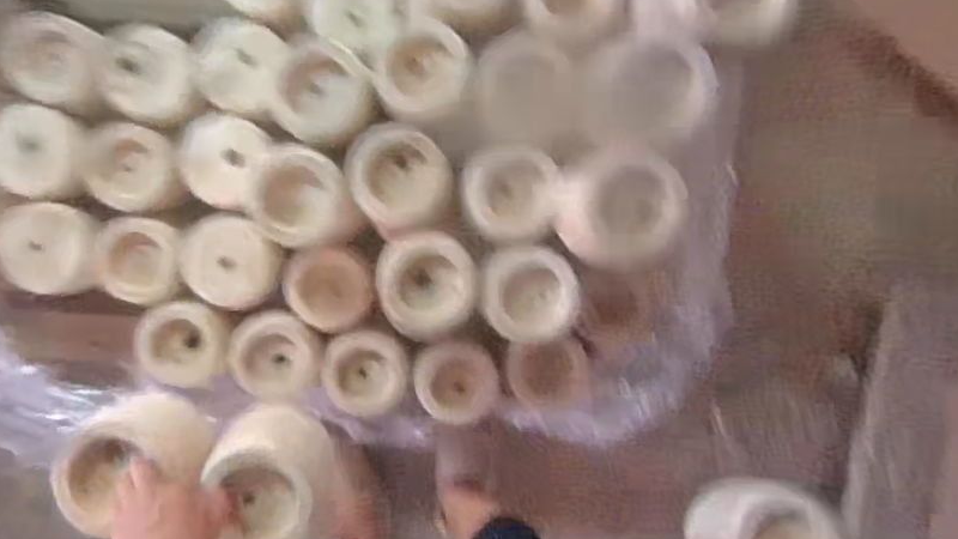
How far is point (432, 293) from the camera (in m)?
0.90
